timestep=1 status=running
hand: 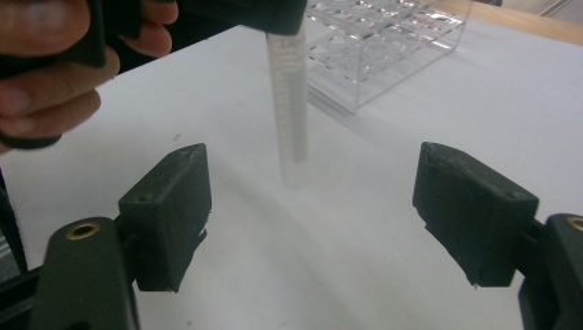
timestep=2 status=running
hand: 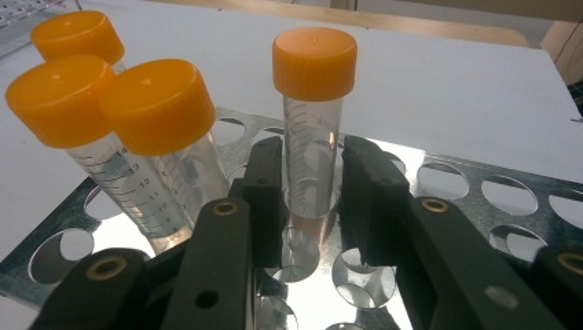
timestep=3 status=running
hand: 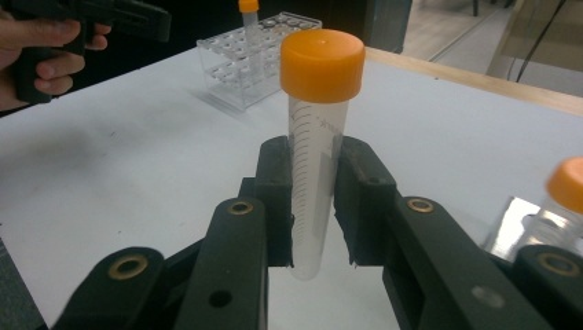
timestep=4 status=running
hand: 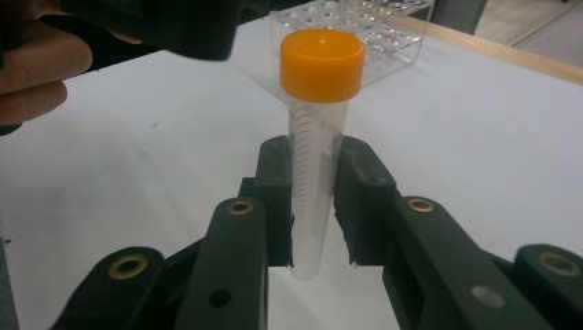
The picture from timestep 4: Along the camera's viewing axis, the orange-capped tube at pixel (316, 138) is 0.080 metres out.
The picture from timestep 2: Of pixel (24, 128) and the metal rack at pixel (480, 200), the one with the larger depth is pixel (24, 128).
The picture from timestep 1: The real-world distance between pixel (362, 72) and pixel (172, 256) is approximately 0.219 metres.
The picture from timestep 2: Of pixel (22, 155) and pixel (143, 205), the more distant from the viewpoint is pixel (22, 155).
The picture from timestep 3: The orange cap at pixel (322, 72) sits 0.065 metres from the camera.
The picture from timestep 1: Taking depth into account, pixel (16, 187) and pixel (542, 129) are 0.423 metres apart.
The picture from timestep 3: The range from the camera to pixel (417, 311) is 0.064 metres.
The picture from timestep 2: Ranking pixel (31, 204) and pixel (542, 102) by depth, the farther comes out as pixel (542, 102).
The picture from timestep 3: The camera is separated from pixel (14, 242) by 0.246 metres.
